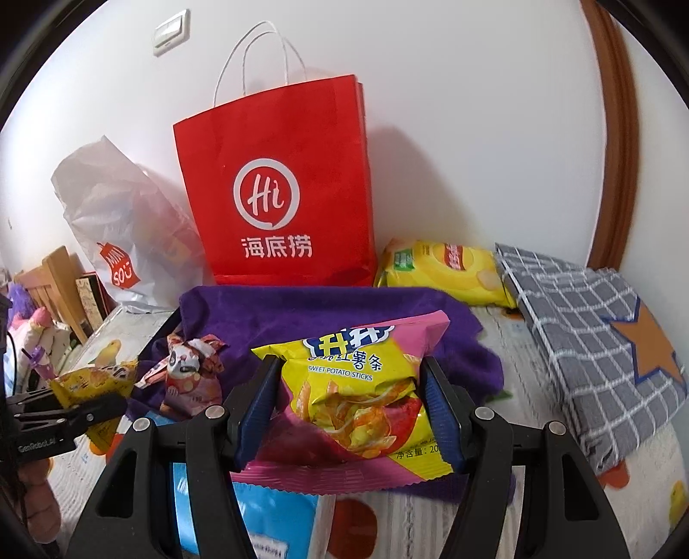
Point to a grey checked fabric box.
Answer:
(594,344)

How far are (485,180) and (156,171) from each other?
1.921ft

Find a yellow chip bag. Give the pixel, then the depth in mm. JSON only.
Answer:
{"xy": [444, 271], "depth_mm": 321}

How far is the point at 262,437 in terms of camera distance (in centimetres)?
8.3

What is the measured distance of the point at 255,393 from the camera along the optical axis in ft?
0.276

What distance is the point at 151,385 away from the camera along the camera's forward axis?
0.688ft

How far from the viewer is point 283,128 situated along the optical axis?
223mm

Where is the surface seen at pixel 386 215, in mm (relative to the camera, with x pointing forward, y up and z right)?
(391, 118, 56)

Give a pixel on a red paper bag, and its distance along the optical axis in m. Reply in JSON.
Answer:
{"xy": [276, 185], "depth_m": 0.260}

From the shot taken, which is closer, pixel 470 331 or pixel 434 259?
pixel 470 331

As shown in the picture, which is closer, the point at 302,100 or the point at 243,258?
the point at 302,100

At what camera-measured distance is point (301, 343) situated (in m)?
0.112

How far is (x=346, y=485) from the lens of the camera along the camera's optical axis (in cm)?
8.8

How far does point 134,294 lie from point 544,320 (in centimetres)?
56.8

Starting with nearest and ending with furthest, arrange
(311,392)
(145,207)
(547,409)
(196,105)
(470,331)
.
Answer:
1. (311,392)
2. (547,409)
3. (470,331)
4. (145,207)
5. (196,105)

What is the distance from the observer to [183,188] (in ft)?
1.276

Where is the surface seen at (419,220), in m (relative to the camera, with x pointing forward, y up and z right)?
(0.390, 0.112, 0.107)

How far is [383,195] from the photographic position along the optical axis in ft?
1.236

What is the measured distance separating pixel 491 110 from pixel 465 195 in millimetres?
147

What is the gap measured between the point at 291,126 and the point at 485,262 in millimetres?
297
